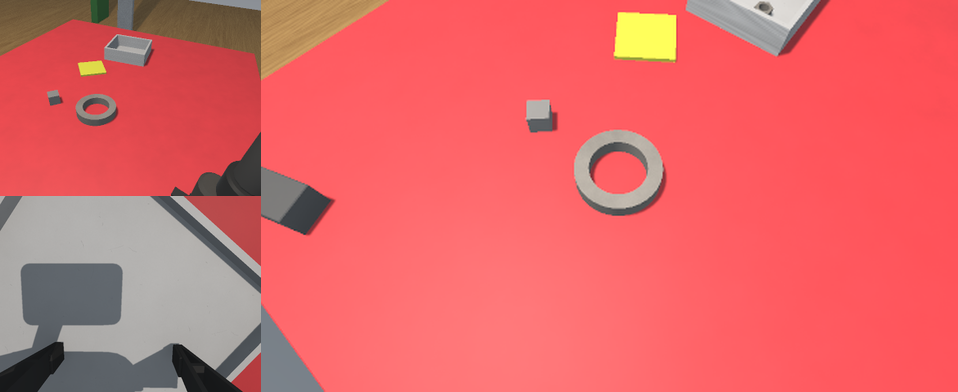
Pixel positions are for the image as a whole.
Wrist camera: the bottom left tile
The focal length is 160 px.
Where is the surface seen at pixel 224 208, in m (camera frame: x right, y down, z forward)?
(0.059, -0.054, 0.103)

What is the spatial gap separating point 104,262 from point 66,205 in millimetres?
41

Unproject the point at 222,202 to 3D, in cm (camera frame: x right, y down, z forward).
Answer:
(5.8, -5.7, 10.2)

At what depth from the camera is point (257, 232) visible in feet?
0.345

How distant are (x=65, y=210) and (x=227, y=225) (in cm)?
10.3

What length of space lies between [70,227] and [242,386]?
0.167 metres

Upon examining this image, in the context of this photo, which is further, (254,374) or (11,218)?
(254,374)

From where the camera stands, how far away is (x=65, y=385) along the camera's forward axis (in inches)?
4.67

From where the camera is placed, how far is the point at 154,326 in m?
0.112

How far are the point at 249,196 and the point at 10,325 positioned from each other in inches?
6.96

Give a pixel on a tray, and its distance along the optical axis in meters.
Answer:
[123, 291], 0.108 meters

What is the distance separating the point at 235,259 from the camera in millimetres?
99

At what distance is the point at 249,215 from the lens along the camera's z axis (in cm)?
10.3

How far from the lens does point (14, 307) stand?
109 mm

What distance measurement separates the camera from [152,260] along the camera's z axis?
10.5 centimetres

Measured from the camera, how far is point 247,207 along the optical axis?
4.04 inches
